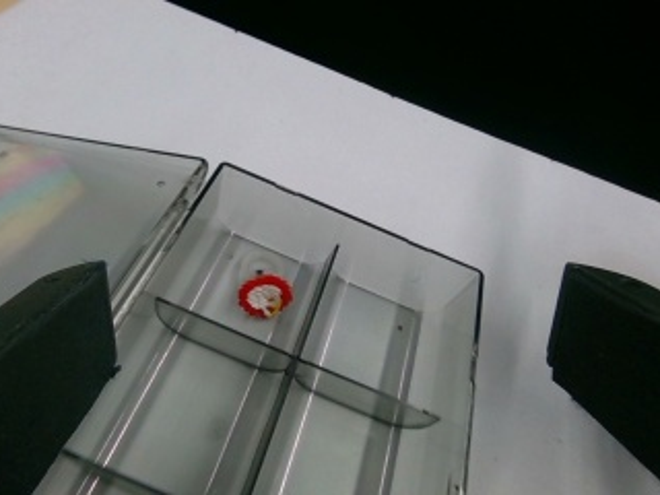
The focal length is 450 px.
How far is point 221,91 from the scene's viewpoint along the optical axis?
28.0 centimetres

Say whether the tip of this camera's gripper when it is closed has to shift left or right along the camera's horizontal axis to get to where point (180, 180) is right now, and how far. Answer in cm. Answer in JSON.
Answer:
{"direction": "left", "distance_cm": 6.3}

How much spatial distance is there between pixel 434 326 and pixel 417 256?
1.91 inches

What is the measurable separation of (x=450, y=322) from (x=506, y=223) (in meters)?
0.109

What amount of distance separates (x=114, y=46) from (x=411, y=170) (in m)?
0.206

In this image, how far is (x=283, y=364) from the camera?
0.584ft

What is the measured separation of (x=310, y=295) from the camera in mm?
214

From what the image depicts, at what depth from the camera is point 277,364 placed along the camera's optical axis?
0.589ft

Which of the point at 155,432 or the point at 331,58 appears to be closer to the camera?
the point at 155,432

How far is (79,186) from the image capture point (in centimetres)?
20.7

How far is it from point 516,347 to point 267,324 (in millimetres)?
130

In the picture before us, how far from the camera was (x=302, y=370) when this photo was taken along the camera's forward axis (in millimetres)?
178

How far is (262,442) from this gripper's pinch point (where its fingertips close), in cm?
9.5

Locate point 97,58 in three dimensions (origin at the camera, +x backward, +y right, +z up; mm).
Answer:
(-264, -144, 117)

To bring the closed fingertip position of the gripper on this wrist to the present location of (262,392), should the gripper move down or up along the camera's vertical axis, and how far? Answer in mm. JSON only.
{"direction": "down", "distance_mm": 53}

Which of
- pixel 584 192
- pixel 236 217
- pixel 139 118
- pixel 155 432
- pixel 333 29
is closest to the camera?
pixel 155 432

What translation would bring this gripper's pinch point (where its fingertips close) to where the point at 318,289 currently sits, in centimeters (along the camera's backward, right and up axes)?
(-8.6, -0.5, -1.1)

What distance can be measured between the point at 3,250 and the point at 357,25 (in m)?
0.317

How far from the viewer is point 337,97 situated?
1.012ft

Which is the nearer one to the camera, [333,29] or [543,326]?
[543,326]

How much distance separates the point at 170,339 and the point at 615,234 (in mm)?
289

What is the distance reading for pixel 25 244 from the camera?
0.187 metres

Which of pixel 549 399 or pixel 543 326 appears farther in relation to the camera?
pixel 543 326

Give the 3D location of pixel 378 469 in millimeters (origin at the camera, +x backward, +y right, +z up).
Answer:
(-182, 19, -89)

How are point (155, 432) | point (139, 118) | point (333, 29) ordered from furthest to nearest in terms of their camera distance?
point (333, 29), point (139, 118), point (155, 432)

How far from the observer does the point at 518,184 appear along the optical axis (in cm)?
31.1

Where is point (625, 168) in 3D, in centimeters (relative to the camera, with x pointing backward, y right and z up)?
(-42.3, 26.4, 7.1)
